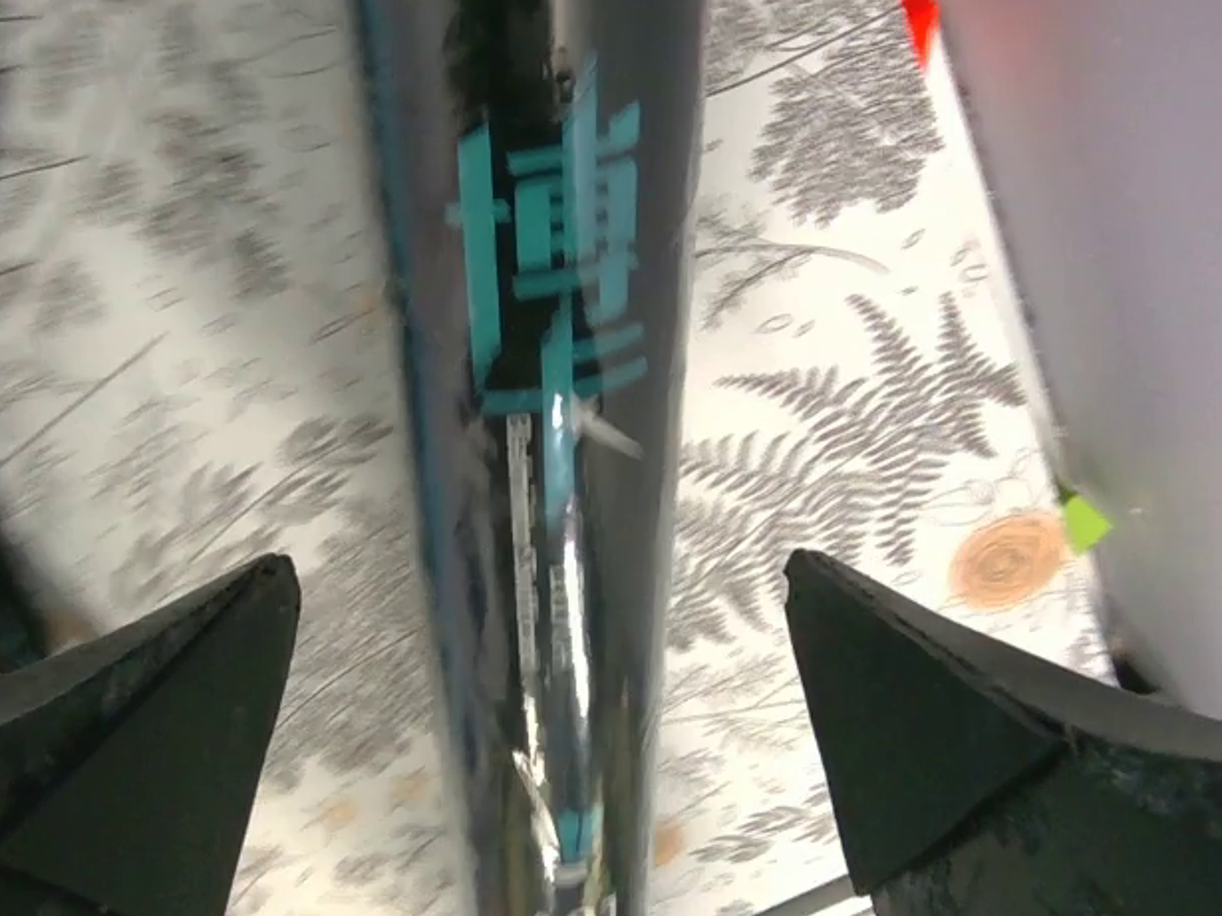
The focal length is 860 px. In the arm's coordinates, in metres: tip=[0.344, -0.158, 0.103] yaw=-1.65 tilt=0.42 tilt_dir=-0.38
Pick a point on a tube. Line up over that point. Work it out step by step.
Tube: at (533, 199)
Going straight down, the gripper lands at: (495, 359)
Gap right in the picture ≈ 0.002 m
Gap up in the picture ≈ 0.057 m
Picture right, in the arm's axes = (cos(yaw), sin(yaw)) = (cos(-1.65), sin(-1.65)) = (-0.079, -0.997)
Picture up, in the arm's axes = (-sin(yaw), cos(yaw)) = (0.997, -0.079)
Move = gap right × picture right + gap up × picture up = 0.002 × (-0.079, -0.997) + 0.057 × (0.997, -0.079) = (0.057, -0.006) m
Target = tip + move = (0.344, -0.158) + (0.057, -0.006) = (0.401, -0.164) m
Distance to move = √(0.057² + (-0.006)²) = 0.057 m
Lined up before the move (within 0.02 m)? 0.057 ≥ 0.02, so no
